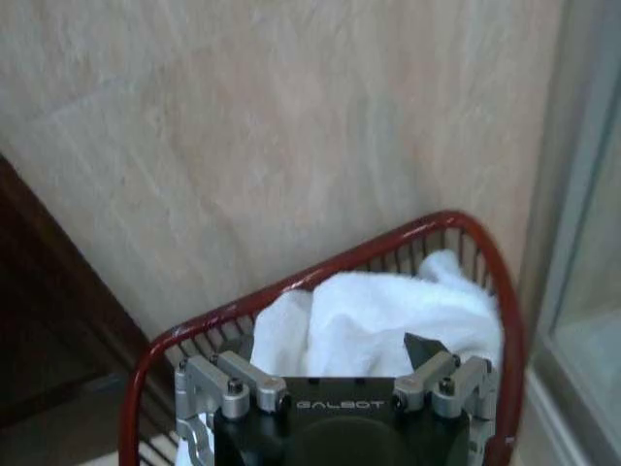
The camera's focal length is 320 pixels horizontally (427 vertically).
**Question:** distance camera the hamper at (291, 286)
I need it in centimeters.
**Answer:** The range from the camera to the hamper at (291, 286) is 38.0 centimeters.

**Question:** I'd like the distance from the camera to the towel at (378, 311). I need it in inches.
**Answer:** The estimated depth of the towel at (378, 311) from the camera is 12.8 inches.

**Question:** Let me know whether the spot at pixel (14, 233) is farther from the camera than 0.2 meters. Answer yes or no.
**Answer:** yes

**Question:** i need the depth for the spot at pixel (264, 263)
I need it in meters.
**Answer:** Looking through the camera, the spot at pixel (264, 263) is about 0.388 meters away.

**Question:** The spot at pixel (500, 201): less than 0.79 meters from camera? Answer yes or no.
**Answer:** yes

